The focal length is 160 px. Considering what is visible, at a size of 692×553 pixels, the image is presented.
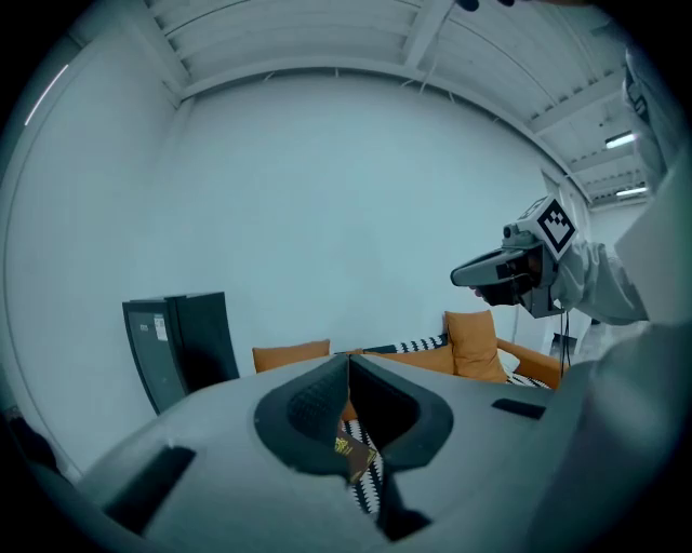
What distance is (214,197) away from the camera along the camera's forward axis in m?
0.763

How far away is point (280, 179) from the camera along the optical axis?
810mm

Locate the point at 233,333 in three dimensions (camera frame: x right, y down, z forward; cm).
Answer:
(-64.5, 32.6, 80.7)

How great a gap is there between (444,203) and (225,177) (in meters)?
1.384

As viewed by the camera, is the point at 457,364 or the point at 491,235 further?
the point at 491,235

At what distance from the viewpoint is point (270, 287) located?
2.708 ft

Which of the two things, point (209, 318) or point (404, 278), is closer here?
point (209, 318)

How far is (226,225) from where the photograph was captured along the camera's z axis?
783 mm

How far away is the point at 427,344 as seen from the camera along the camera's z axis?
86.3 cm

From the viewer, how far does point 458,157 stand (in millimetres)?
917

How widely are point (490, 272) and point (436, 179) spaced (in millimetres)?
1055

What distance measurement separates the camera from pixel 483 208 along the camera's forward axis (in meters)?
0.950

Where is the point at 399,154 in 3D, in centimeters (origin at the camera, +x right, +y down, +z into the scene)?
(34.8, -78.1, 87.2)

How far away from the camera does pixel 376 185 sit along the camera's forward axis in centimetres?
86.5

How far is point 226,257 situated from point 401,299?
1015 millimetres

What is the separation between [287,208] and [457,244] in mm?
1065

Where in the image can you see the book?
[353,454]

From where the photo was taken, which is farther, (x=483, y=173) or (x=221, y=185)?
(x=483, y=173)
